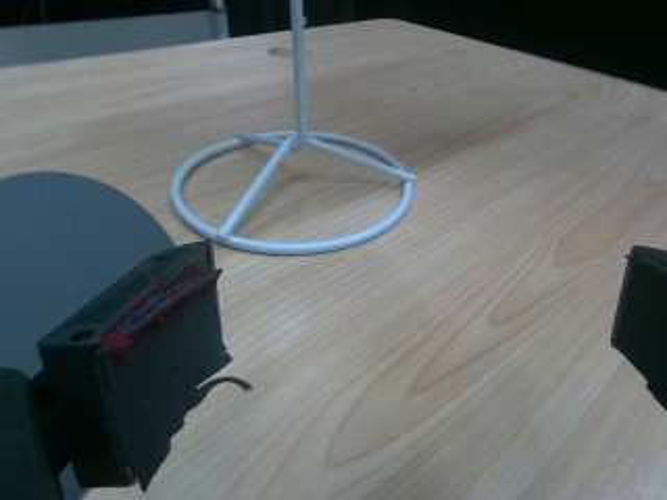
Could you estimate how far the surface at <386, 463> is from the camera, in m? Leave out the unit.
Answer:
0.14
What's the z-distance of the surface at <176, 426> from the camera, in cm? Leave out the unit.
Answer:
8
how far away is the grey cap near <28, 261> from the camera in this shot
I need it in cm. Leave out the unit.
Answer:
16
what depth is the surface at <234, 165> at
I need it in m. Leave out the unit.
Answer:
0.29
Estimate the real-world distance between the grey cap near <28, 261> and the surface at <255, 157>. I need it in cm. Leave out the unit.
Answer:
16
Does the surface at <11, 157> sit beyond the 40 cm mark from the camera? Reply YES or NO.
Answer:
NO
